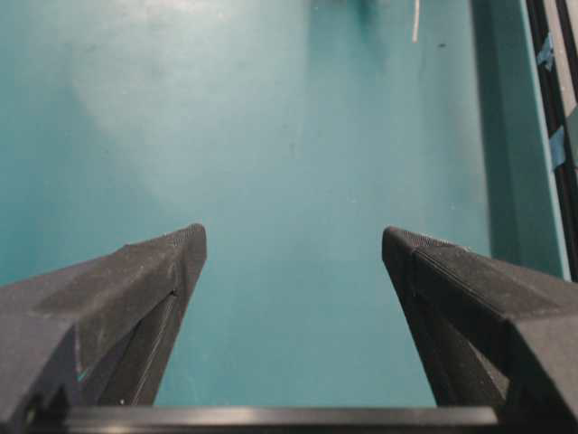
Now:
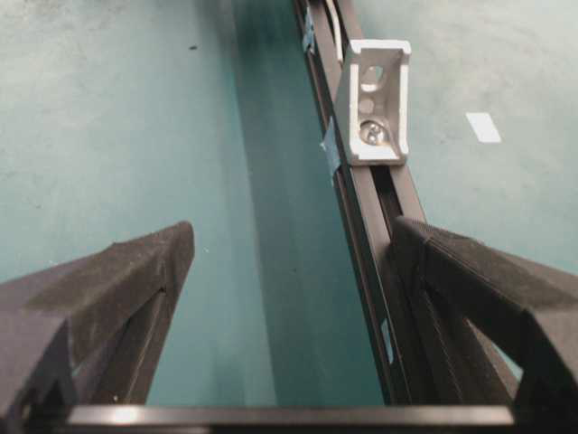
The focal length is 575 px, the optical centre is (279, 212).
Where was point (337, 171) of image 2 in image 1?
[559, 167]
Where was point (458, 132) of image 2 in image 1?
out of view
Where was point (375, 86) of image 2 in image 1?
out of view
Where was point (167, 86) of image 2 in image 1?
[423, 76]
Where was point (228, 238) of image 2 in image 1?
[467, 200]
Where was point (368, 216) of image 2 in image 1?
out of view
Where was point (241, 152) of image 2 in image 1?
[478, 137]
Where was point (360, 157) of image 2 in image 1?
out of view
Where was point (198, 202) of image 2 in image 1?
[446, 171]
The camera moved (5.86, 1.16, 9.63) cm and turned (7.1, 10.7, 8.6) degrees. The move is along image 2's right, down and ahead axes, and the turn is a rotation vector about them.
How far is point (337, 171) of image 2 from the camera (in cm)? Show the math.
Same point in image 1: (559, 167)
Lens distortion: small
Without the rotation = (559, 167) rotated by (-7.1, -10.7, -8.6) degrees = (431, 208)
Shift in x = 431 - 337 = 94 px
Pixels from centre = 431 - 279 = 152 px
Depth = (focal length * move right - pixels from centre * move ahead) / shift = (575 * 5.86 - 152 * 9.63) / 94 = (3369.5 - 1463.76) / 94 = 1905.74 / 94 = 20.3 cm
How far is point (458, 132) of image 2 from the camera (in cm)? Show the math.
Same point in image 1: out of view, so can't triangulate
Depth ~ 24.8 cm
